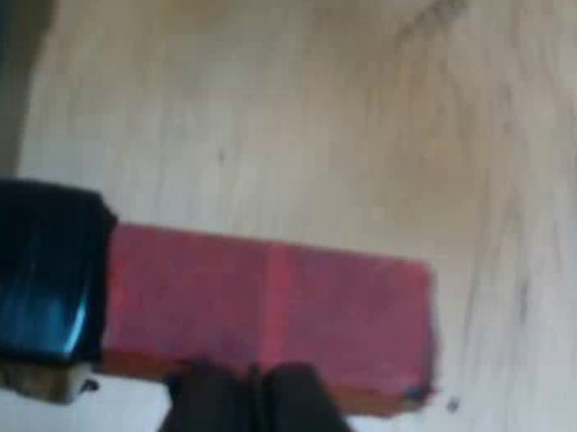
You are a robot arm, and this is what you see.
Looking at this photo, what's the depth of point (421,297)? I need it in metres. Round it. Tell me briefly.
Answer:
Seen from the camera, point (421,297) lies at a depth of 0.13 m.
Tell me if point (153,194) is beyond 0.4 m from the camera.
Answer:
No.
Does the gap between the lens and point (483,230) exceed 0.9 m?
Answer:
No.
